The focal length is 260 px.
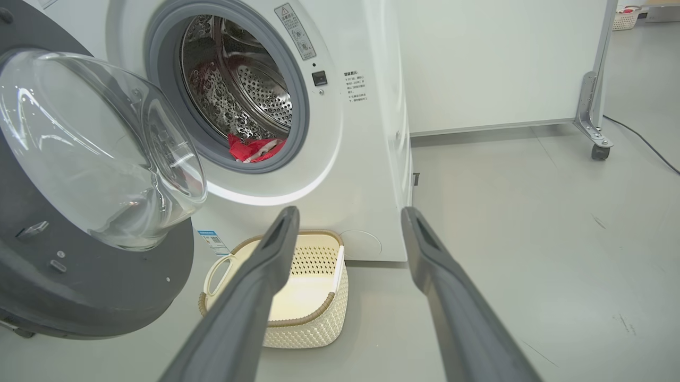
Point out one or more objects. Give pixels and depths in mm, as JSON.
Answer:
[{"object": "clothes", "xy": [255, 150], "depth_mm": 524}]

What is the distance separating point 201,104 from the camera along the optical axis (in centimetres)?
55.2

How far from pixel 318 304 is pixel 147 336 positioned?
1.325ft

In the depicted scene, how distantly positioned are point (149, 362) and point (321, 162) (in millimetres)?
540

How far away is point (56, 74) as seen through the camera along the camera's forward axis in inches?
9.93

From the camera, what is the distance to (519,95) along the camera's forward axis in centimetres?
77.7

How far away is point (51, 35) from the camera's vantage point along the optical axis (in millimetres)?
283

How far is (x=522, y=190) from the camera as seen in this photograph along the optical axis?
646 millimetres

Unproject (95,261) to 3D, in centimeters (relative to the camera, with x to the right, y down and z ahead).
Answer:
(-22.0, 6.5, 23.2)

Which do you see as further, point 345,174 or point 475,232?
point 475,232

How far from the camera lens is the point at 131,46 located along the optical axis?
0.433 metres

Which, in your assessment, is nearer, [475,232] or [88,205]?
[88,205]

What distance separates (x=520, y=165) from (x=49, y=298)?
36.34 inches

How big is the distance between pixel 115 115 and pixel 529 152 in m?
0.958

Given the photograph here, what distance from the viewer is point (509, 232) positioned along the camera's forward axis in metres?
0.555

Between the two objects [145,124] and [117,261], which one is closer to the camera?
[117,261]

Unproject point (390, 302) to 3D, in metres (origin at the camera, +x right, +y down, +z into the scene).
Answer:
(0.102, 0.214, 0.496)

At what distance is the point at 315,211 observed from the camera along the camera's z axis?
511mm
